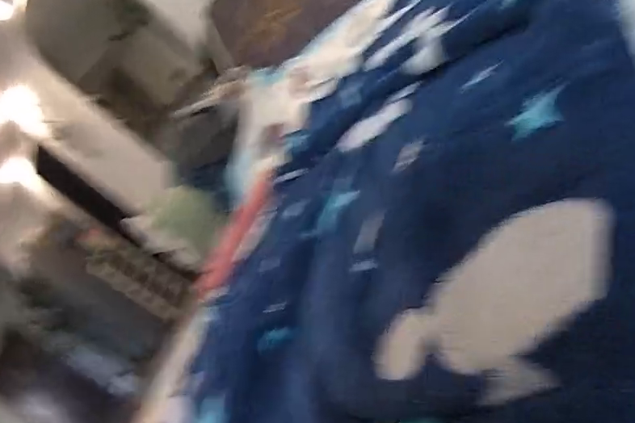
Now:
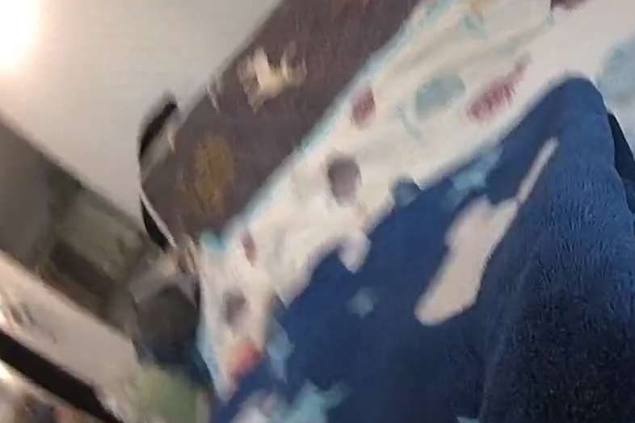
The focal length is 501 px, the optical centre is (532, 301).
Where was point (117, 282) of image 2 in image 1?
[166, 107]
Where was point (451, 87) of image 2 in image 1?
out of view
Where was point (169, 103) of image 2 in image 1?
out of view
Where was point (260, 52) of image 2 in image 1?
out of view
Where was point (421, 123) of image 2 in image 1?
out of view
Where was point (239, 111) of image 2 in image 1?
out of view
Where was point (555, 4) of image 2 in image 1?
out of view
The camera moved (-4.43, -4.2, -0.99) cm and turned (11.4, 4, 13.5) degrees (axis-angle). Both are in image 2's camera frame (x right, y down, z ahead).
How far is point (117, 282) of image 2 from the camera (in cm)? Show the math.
Match in image 1: (166, 107)
Lens distortion: too large to triangulate
Depth ≈ 274.5 cm
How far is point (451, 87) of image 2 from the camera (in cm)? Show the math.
Match in image 1: out of view, so can't triangulate
Depth ≈ 75.8 cm
